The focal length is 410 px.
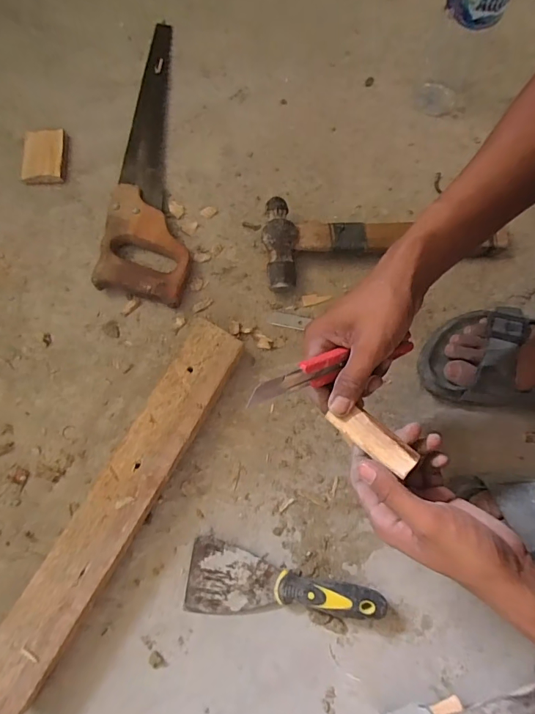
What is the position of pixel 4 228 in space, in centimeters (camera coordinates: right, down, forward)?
(-33.0, -16.1, 51.8)

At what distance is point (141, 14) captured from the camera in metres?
0.598

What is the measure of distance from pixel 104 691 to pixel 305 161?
2.107 feet

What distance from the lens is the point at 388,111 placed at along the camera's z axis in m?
0.579

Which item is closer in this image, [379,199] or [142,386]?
[142,386]

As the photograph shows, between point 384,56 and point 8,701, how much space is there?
2.847 feet

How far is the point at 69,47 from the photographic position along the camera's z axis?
1.920 feet

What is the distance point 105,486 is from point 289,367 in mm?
233

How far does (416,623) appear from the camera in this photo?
0.424 meters

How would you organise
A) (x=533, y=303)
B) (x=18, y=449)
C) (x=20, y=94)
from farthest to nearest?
1. (x=20, y=94)
2. (x=533, y=303)
3. (x=18, y=449)

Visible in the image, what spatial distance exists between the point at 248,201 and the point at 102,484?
38.4 centimetres

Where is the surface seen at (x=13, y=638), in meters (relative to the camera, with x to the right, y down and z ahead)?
(-0.233, 0.259, 0.379)

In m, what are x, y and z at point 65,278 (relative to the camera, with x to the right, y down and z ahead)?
(-0.249, -0.097, 0.510)

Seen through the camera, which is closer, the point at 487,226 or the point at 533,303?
the point at 487,226

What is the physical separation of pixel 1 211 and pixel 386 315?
0.500m

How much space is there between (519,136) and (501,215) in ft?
0.189

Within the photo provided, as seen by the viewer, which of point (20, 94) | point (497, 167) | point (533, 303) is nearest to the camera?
point (497, 167)

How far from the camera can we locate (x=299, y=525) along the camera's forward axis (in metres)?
0.444

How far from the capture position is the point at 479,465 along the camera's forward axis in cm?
46.0

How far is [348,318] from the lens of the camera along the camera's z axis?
323 mm

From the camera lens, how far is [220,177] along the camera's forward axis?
542mm

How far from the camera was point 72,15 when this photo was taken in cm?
59.8
